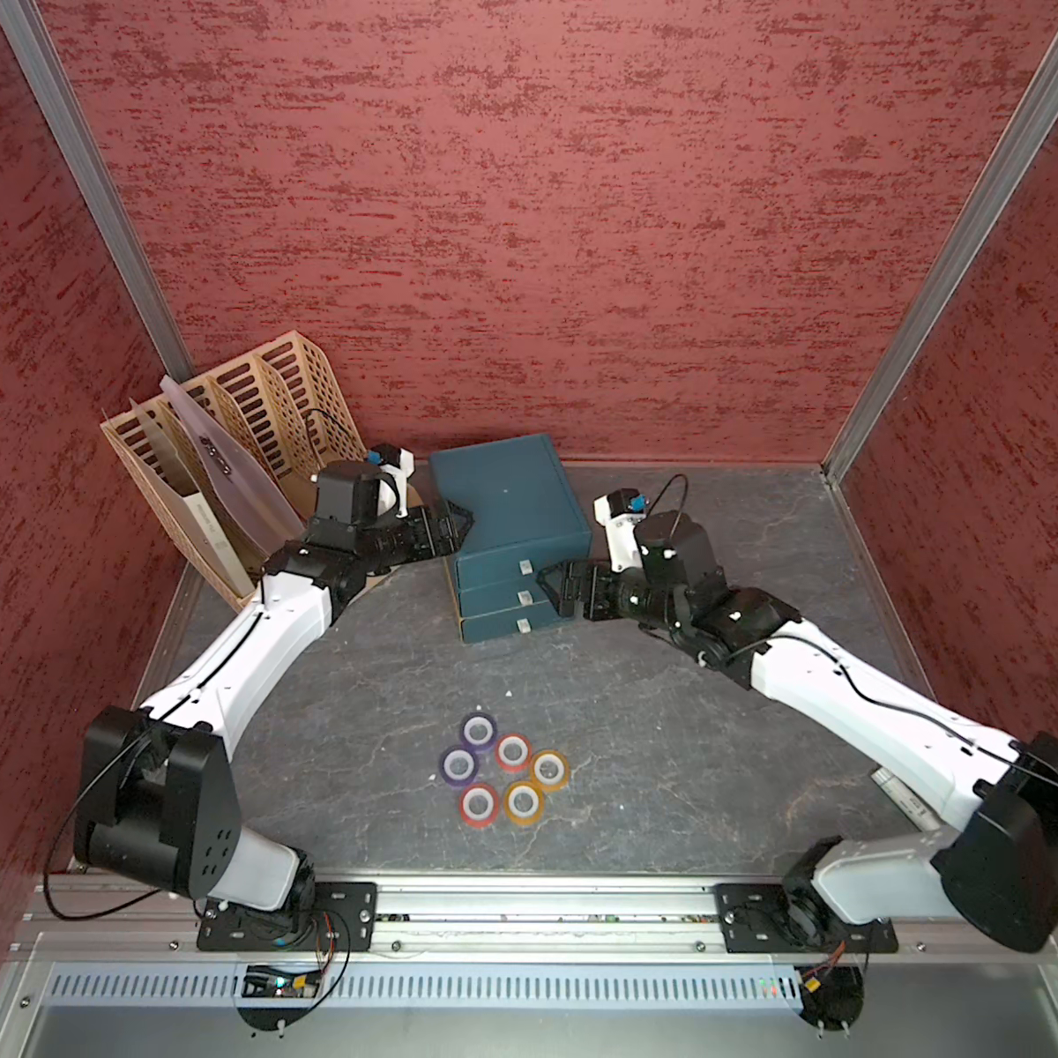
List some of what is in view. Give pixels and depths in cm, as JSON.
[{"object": "white beige paper folder", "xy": [184, 484], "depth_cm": 79.4}]
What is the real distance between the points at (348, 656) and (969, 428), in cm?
97.3
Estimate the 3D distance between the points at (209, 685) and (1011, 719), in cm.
98.2
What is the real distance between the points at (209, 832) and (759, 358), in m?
1.037
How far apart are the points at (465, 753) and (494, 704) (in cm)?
8.3
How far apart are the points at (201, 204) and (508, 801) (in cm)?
91.8
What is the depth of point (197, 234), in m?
0.924
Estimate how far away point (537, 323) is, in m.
1.033
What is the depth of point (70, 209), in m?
0.829
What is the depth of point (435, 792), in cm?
85.3
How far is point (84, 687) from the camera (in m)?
0.864
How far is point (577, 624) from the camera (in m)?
1.010
